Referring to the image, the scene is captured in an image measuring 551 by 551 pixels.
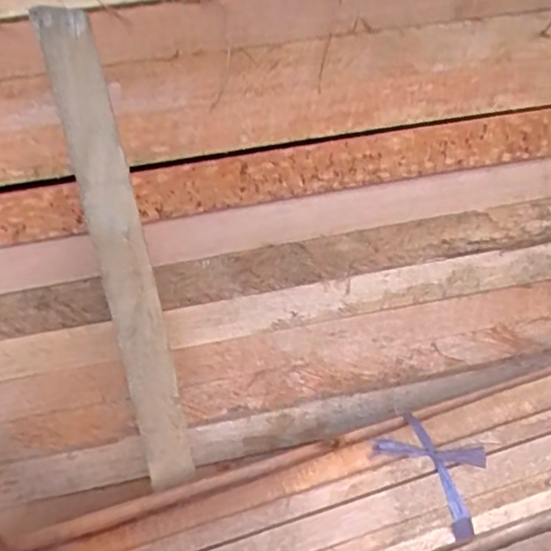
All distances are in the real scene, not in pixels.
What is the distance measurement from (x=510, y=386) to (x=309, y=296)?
25.1 centimetres

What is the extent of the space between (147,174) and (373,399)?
15.57 inches

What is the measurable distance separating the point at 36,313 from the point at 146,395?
188mm

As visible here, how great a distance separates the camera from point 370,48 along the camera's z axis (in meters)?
0.700

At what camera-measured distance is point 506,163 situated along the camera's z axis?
2.334 ft

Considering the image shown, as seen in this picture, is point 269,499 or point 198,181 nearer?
point 269,499

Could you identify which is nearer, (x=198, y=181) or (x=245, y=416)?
(x=198, y=181)

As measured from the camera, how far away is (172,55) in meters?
0.677

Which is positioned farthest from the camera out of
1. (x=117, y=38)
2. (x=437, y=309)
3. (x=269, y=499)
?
(x=437, y=309)

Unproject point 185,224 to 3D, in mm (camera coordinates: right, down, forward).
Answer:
(-105, -59, 700)

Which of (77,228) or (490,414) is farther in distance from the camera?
(77,228)

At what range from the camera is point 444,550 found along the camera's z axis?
0.579 metres

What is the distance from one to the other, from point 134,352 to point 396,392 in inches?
13.60

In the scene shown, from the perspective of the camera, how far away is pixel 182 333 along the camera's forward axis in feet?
2.408

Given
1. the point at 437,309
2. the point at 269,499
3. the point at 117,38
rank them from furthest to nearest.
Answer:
the point at 437,309 → the point at 117,38 → the point at 269,499

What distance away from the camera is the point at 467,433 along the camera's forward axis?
60.3 cm

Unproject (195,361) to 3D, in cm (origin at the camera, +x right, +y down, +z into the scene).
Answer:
(-9.9, 10.7, 74.5)

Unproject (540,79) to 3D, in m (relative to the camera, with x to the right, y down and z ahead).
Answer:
(0.304, -0.224, 0.684)

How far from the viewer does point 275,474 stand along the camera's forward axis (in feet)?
1.971

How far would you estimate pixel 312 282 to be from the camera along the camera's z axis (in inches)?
28.98

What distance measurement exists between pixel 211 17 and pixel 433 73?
10.39 inches

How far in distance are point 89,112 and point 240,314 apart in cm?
30.6

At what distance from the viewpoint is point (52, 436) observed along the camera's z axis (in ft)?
2.429
